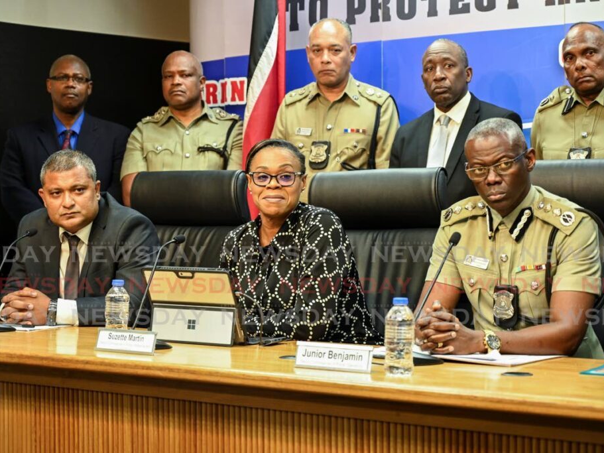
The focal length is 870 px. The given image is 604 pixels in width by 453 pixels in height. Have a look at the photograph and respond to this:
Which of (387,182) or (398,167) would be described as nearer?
(387,182)

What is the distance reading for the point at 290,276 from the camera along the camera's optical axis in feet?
9.12

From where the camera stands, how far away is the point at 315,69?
4.42 m

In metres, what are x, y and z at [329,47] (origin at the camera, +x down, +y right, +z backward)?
(-0.90, 0.14, -4.37)

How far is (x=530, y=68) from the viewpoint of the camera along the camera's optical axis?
4828mm

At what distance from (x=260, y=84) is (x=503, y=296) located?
273 cm

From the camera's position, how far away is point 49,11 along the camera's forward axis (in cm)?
560

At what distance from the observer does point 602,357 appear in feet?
8.60

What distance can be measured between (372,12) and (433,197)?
2.59 meters

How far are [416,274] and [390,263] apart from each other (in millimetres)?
105

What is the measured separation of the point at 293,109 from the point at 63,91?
4.42 feet

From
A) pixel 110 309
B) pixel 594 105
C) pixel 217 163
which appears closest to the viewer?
pixel 110 309

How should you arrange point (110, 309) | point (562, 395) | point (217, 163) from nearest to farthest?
point (562, 395) < point (110, 309) < point (217, 163)

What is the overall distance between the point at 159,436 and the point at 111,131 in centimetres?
303

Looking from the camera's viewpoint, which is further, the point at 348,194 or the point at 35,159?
the point at 35,159

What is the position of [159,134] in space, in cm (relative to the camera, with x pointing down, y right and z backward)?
(-50, -77, -475)

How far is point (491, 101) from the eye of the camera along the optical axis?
494cm

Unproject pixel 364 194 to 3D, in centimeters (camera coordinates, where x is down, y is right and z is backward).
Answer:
(-12, 22, -311)

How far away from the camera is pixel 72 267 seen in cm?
338

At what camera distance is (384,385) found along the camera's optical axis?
1.74 metres

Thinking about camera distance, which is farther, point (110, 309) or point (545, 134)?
point (545, 134)

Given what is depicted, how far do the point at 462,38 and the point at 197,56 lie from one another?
1795 mm

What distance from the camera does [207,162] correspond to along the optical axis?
15.2ft
